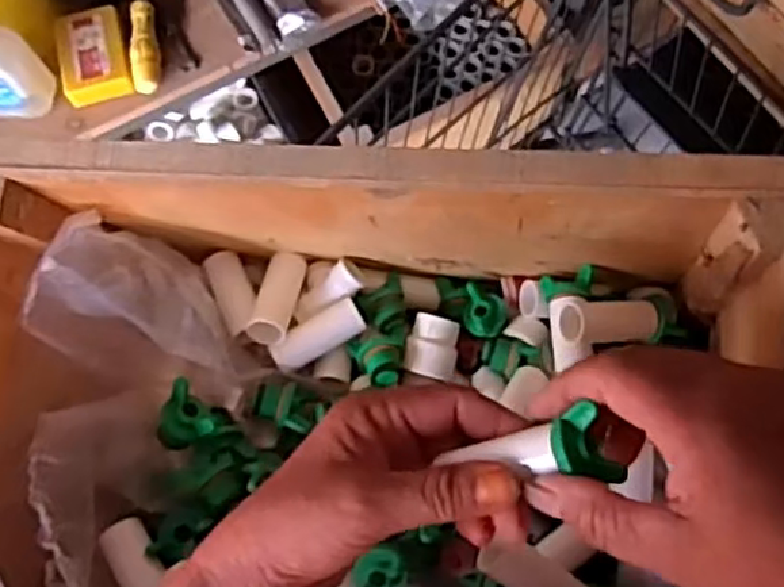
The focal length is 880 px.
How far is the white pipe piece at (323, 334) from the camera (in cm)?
52.3
